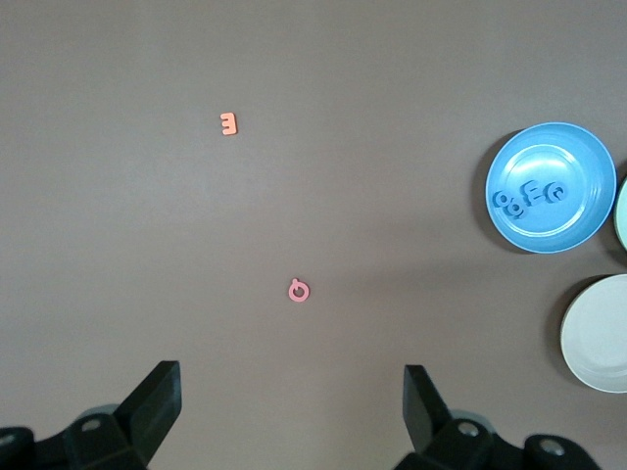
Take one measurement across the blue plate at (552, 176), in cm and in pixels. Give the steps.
True span ≈ 19.7 cm
Opposite edges: (551, 122), (551, 253)
Span in pixels = 253 - 122 = 131 px
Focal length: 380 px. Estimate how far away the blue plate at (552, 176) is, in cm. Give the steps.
Distance from the camera = focal length · true span / span in pixels = 380 · 19.7 / 131 = 57.1 cm
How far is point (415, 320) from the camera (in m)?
0.621
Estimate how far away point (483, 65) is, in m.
0.574
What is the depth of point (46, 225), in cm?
60.3
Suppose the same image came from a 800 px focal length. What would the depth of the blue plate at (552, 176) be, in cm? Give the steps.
Distance from the camera = focal length · true span / span in pixels = 800 · 19.7 / 131 = 120.3 cm
